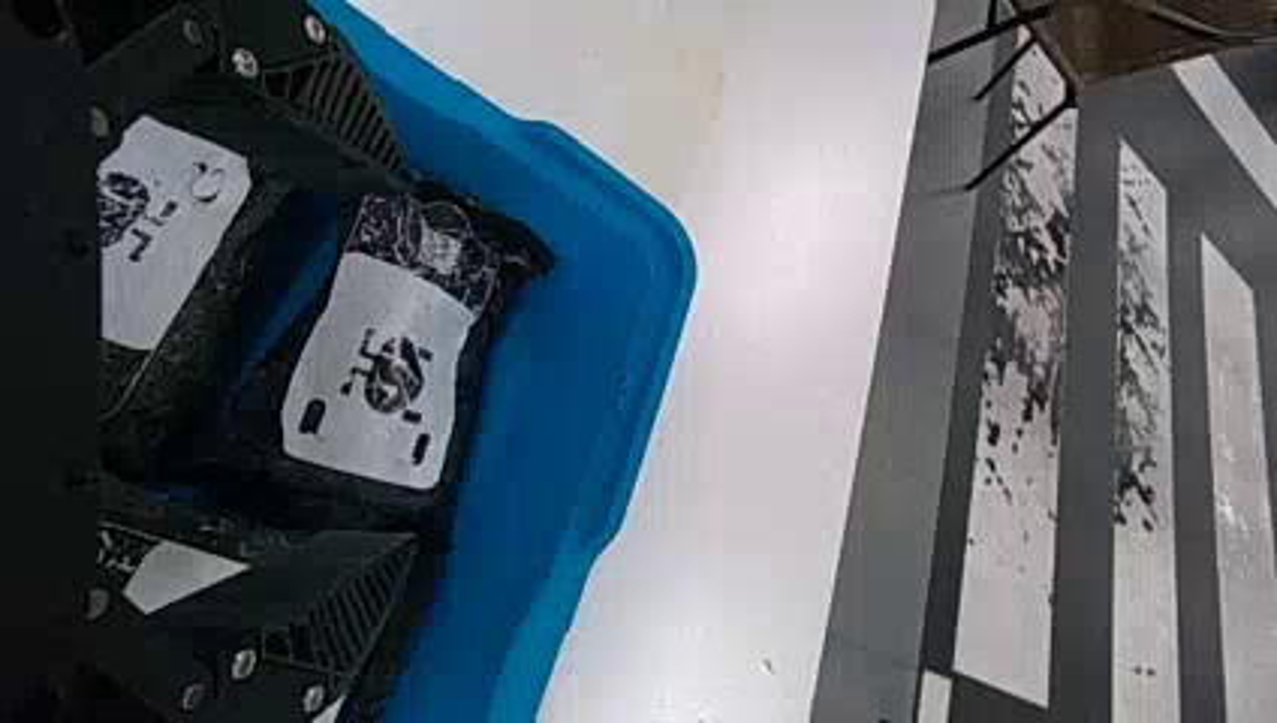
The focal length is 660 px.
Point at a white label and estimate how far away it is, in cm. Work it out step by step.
Pixel: (368, 405)
Opposite edges: (353, 471), (407, 273)
Apparent size = √((407 − 353)² + (471 − 273)²) = 205 px
Physical size ≈ 6.5 cm
Distance = focal length × physical size / apparent size = 660 × 6.5 / 205 = 20.9 cm
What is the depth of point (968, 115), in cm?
205.2
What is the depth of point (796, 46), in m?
0.43
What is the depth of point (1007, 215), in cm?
205.5
